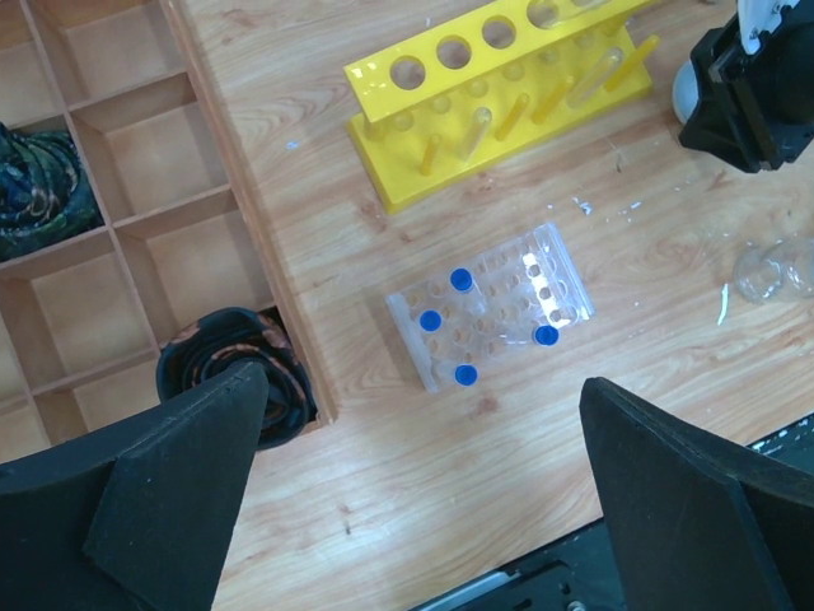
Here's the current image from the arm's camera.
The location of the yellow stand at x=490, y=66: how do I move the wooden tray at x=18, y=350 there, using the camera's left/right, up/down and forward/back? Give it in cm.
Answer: Right 30.2 cm / up 17.6 cm / back 1.2 cm
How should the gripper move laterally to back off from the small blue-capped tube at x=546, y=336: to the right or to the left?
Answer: Left
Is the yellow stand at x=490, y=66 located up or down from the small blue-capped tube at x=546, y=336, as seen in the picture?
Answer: Up
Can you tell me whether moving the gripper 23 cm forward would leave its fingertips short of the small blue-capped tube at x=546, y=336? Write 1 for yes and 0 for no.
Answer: 0
